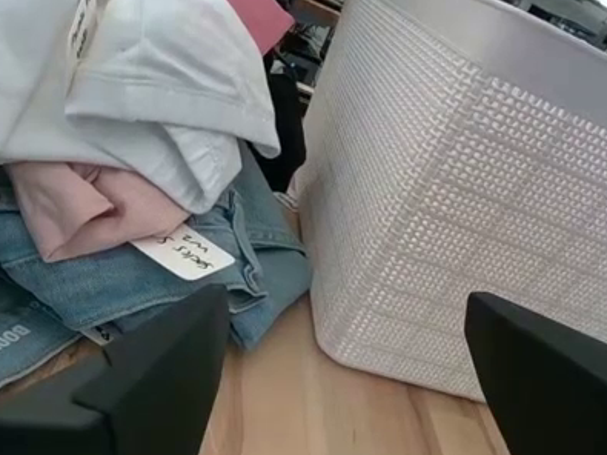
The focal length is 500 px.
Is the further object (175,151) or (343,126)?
(343,126)

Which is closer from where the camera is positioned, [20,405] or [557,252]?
[20,405]

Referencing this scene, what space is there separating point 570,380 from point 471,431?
0.917ft

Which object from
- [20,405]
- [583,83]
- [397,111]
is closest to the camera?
[20,405]

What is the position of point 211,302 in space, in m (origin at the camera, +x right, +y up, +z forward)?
(-0.019, -0.015, 0.102)

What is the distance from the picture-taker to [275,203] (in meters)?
0.366

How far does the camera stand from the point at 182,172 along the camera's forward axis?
0.253m

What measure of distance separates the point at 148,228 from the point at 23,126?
72 mm

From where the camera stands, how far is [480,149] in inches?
9.32

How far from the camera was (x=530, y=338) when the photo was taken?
8.2cm

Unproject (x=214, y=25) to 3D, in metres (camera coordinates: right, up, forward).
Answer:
(-0.043, 0.098, 0.242)

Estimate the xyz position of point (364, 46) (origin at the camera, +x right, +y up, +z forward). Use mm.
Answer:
(48, 141, 392)

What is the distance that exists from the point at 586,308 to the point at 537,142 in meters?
0.119

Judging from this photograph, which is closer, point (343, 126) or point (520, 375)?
point (520, 375)

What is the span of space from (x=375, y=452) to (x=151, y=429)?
233 mm

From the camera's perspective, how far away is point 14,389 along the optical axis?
22.1 cm

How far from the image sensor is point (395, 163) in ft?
0.888

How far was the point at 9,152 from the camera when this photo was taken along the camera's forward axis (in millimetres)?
212

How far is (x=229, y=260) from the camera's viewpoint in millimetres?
270

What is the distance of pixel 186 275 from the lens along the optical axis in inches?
9.98

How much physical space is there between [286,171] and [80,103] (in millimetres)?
206

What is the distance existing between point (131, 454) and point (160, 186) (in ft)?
0.650

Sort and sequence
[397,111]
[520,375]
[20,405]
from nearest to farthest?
[20,405] → [520,375] → [397,111]
